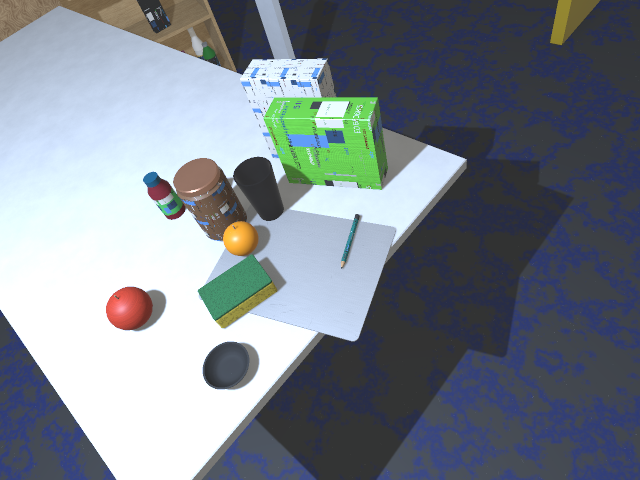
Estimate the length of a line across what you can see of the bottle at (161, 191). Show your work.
True size ≈ 10.8 cm
Edges: (148, 174), (179, 216)
Size in the image = √((179 − 148)² + (216 − 174)²) = 52 px
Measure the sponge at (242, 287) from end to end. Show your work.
True size ≈ 11.2 cm
Edges: (208, 310), (265, 272)
Size in the image = √((265 − 208)² + (310 − 272)²) = 69 px
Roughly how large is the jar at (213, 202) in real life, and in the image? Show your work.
True size ≈ 13.4 cm
Edges: (186, 163), (229, 225)
Size in the image = √((229 − 186)² + (225 − 163)²) = 75 px
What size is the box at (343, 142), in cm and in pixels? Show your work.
True size ≈ 20.4 cm
Edges: (273, 141), (384, 144)
Size in the image = √((384 − 273)² + (144 − 141)²) = 111 px
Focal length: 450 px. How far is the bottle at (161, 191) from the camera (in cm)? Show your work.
Distance from the camera = focal length × true size ÷ size in the image = 450 × 10.8 ÷ 52 = 93.5 cm
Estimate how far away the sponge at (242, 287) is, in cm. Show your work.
Distance from the camera = focal length × true size ÷ size in the image = 450 × 11.2 ÷ 69 = 73.0 cm
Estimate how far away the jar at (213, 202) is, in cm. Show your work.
Distance from the camera = focal length × true size ÷ size in the image = 450 × 13.4 ÷ 75 = 80.4 cm
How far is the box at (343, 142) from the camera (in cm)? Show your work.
Distance from the camera = focal length × true size ÷ size in the image = 450 × 20.4 ÷ 111 = 82.7 cm
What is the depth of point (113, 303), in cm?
75.0
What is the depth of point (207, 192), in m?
0.768
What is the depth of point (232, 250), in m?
0.800
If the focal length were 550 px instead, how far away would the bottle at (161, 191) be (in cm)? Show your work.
Distance from the camera = focal length × true size ÷ size in the image = 550 × 10.8 ÷ 52 = 114.2 cm
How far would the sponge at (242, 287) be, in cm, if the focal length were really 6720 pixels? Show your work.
Distance from the camera = focal length × true size ÷ size in the image = 6720 × 11.2 ÷ 69 = 1090.8 cm
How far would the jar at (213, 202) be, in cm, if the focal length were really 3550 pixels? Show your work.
Distance from the camera = focal length × true size ÷ size in the image = 3550 × 13.4 ÷ 75 = 634.3 cm
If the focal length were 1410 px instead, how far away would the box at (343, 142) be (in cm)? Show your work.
Distance from the camera = focal length × true size ÷ size in the image = 1410 × 20.4 ÷ 111 = 259.1 cm
